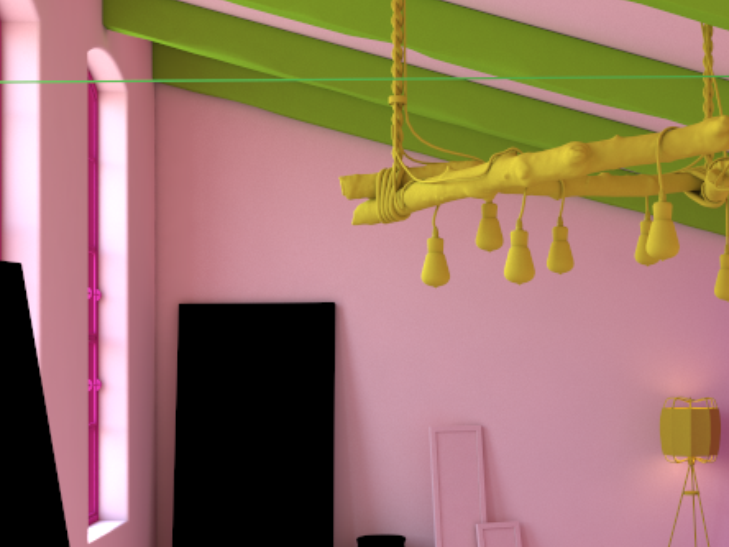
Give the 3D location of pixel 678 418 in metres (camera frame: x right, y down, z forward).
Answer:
(2.28, 1.05, 10.40)

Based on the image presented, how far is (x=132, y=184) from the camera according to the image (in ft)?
33.4

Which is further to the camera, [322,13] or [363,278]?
[363,278]

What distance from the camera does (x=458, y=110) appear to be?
9190mm

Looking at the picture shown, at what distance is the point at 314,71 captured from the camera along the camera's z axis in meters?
9.23

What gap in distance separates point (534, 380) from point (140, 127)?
340 centimetres

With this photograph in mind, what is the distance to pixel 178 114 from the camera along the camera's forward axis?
36.5 ft

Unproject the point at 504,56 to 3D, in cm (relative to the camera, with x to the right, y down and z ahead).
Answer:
(71, -109, 736)

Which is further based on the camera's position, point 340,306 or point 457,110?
point 340,306

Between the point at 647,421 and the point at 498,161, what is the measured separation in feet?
21.6

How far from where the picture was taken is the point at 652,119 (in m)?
8.79

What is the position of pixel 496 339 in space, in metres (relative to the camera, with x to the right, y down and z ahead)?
(1.00, 0.50, 10.96)

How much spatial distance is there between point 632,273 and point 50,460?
5.74 m

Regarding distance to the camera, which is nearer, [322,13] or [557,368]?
[322,13]

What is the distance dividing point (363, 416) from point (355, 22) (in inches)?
168

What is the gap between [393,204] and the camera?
524cm

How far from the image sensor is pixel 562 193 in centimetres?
538

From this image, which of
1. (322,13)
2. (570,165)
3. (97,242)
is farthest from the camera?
(97,242)

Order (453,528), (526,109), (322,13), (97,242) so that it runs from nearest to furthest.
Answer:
(322,13) < (526,109) < (97,242) < (453,528)

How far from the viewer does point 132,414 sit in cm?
1008

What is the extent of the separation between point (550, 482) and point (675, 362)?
1.32 metres

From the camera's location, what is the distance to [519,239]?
470 centimetres

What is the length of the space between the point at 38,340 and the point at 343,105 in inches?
155
